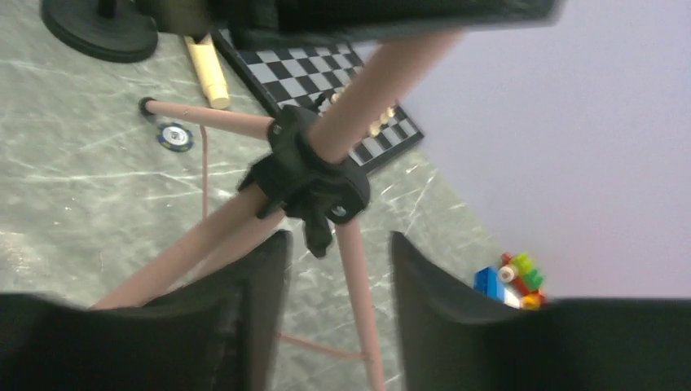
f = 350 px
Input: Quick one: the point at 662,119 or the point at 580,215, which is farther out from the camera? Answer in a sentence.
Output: Of the pair the point at 580,215 and the point at 662,119, the one farther out is the point at 580,215.
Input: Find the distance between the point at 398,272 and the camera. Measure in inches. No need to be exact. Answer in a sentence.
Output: The depth of the point at 398,272 is 5 inches.
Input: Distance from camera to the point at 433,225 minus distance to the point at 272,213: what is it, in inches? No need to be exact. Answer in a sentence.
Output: The depth of the point at 433,225 minus the depth of the point at 272,213 comes out to 18 inches.
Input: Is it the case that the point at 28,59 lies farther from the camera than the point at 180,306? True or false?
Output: True.
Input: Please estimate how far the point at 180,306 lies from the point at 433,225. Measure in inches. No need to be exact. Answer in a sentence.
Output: The real-world distance between the point at 180,306 and the point at 433,225 is approximately 23 inches.
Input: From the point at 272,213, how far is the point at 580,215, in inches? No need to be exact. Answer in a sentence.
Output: As the crow flies, the point at 272,213 to the point at 580,215 is 25 inches.
